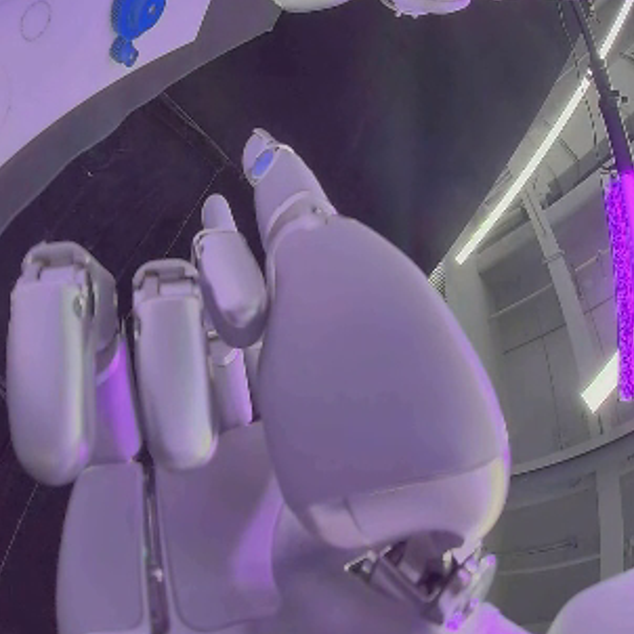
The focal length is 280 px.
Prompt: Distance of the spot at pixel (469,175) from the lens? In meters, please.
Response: about 1.079 m

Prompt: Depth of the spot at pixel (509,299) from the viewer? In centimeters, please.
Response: about 246.8 cm

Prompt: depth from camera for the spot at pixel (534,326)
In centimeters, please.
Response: about 229.4 cm

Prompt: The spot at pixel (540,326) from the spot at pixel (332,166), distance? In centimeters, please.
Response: about 246.5 cm

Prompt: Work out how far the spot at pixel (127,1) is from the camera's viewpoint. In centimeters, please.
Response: about 12.5 cm

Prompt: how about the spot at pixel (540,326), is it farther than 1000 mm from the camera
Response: yes

